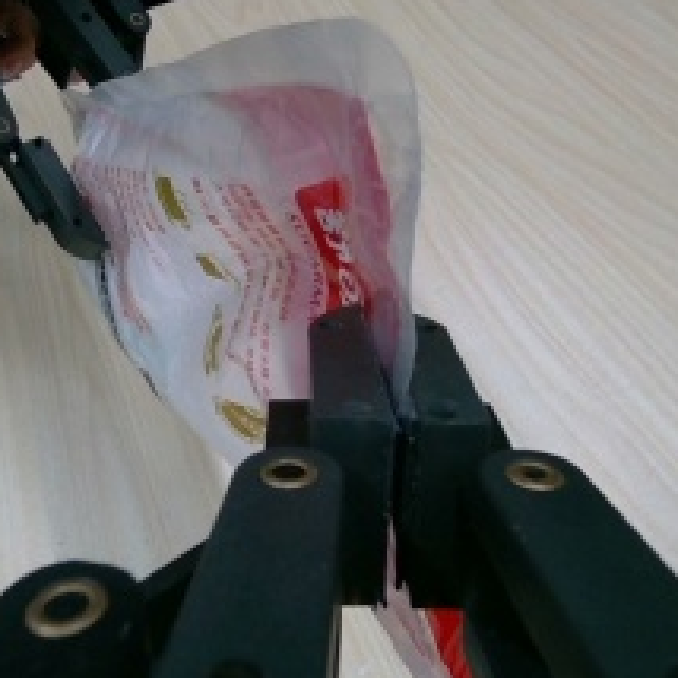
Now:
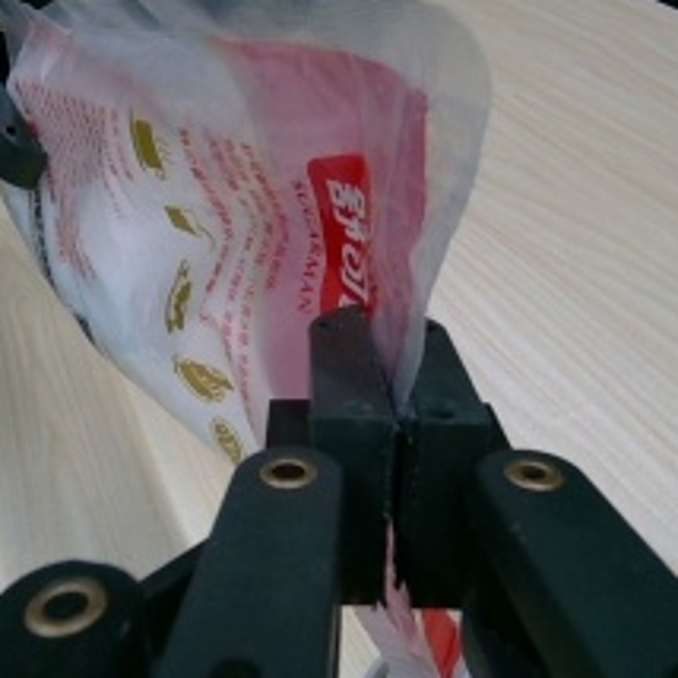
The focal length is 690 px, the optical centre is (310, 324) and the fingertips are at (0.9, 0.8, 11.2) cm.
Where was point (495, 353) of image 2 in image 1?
[540, 328]
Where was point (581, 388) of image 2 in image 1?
[625, 371]
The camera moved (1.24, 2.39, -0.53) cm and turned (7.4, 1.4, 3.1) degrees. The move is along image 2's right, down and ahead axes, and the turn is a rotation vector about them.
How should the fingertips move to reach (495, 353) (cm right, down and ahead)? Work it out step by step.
Match in image 1: (540, 328)
Lens distortion: small
With the camera's turn undone = (540, 328) rotated by (-7.4, -1.4, -3.1) degrees = (525, 405)
Disparity in y = 405 − 353 = 52 px
Pixels from centre = 405 − 324 = 81 px
Depth = (focal length × move down − pixels from centre × move ahead) ÷ disparity = (690 × 2.39 − 81 × (-0.53)) ÷ 52 = (1649.1 − (-42.93)) ÷ 52 = 1692.03 ÷ 52 = 32.5 cm
Right of the camera = (x − centre x) × depth ÷ focal length = (495 − 310) × 32.5 ÷ 690 = 8.7 cm
Down from the camera = (y − centre y) × depth ÷ focal length = (353 − 324) × 32.5 ÷ 690 = 1.4 cm
Offset = (right, down, depth) − fingertips = (8.7, 1.4, 32.5) − (0.9, 0.8, 11.2) = (7.8, 0.6, 21.3) cm
Would the fingertips close on that exact spot? no
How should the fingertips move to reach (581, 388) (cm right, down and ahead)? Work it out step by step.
Match in image 1: (625, 371)
Lens distortion: small
With the camera's turn undone = (625, 371) rotated by (-7.4, -1.4, -3.1) degrees = (614, 444)
Disparity in y = 444 − 388 = 56 px
Pixels from centre = 444 − 324 = 120 px
Depth = (focal length × move down − pixels from centre × move ahead) ÷ disparity = (690 × 2.39 − 120 × (-0.53)) ÷ 56 = (1649.1 − (-63.6)) ÷ 56 = 1712.7 ÷ 56 = 30.6 cm
Right of the camera = (x − centre x) × depth ÷ focal length = (581 − 310) × 30.6 ÷ 690 = 12.0 cm
Down from the camera = (y − centre y) × depth ÷ focal length = (388 − 324) × 30.6 ÷ 690 = 2.8 cm
Offset = (right, down, depth) − fingertips = (12.0, 2.8, 30.6) − (0.9, 0.8, 11.2) = (11.1, 2.0, 19.4) cm
Would the fingertips close on that exact spot? no
